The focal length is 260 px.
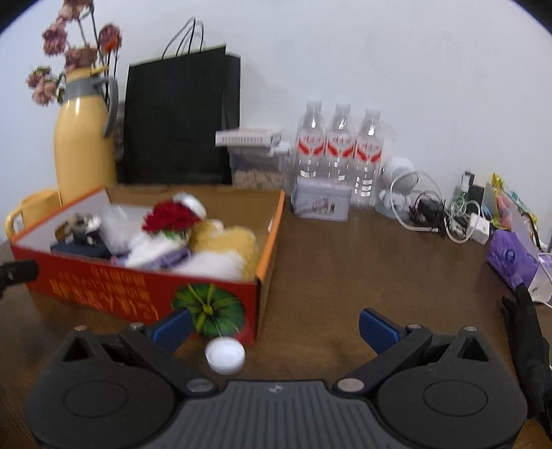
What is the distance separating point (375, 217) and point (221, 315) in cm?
43.0

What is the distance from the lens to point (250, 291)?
173mm

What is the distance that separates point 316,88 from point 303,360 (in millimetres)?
537

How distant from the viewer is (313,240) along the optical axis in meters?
0.40

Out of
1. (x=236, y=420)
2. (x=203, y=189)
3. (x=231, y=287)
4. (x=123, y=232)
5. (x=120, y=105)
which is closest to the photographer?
(x=236, y=420)

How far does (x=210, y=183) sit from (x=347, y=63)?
40.8 cm

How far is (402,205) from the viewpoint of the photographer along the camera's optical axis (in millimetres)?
530

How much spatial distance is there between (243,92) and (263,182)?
0.24m

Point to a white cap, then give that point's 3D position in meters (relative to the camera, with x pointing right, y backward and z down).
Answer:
(225, 354), at (-0.039, -0.184, 0.082)

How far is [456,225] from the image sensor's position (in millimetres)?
472

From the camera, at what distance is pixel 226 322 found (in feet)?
0.62

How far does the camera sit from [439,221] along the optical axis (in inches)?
18.80

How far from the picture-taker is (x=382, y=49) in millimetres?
412

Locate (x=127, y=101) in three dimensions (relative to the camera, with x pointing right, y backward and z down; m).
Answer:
(-0.338, -0.438, -0.334)

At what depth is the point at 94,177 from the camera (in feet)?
1.29

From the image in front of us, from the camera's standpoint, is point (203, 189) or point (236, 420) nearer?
point (236, 420)

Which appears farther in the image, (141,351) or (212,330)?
(212,330)

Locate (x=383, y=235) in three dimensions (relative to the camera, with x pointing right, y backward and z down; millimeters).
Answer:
(192, -435, -24)
